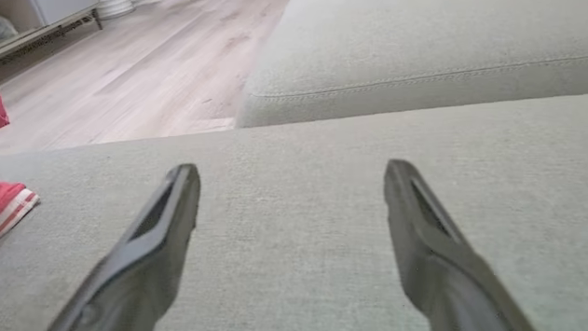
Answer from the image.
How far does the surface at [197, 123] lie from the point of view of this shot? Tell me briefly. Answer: Roughly 134.5 centimetres from the viewpoint.
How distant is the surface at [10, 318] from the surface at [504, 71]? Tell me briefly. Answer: Straight line: 50.7 centimetres.
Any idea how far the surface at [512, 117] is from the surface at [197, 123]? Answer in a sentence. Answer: That's roughly 110.2 centimetres.
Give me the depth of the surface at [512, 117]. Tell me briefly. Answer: 34.3 centimetres, roughly.
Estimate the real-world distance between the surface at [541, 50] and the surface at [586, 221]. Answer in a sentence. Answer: I get 35.1 centimetres.
